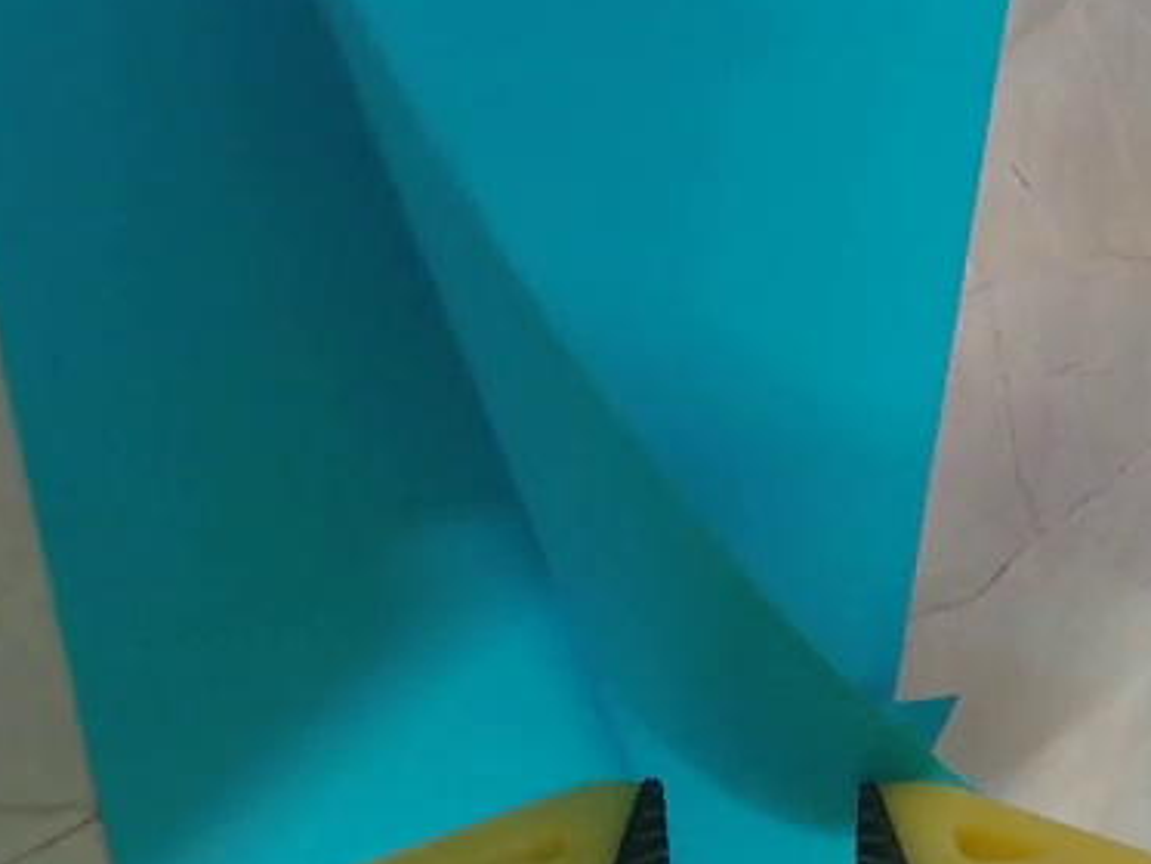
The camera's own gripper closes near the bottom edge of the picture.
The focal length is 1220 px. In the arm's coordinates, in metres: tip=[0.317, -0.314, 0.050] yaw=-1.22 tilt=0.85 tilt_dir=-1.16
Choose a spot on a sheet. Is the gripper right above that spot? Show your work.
Sheet: pixel (553, 257)
Spot straight below the gripper: (523, 690)
Offset right in the picture ≈ 0.007 m
Offset up in the picture ≈ 0.039 m
Picture right, in the arm's axes = (cos(yaw), sin(yaw)) = (cos(-1.22), sin(-1.22)) = (0.344, -0.939)
Picture up, in the arm's axes = (-sin(yaw), cos(yaw)) = (0.939, 0.344)
Move = offset right × picture right + offset up × picture up = 0.007 × (0.344, -0.939) + 0.039 × (0.939, 0.344) = (0.039, 0.007) m
Target = tip + move = (0.317, -0.314) + (0.039, 0.007) = (0.356, -0.307) m
Distance to move = √(0.039² + 0.007²) = 0.040 m
Lined up (within 0.02 m)? 0.040 ≥ 0.02, so no
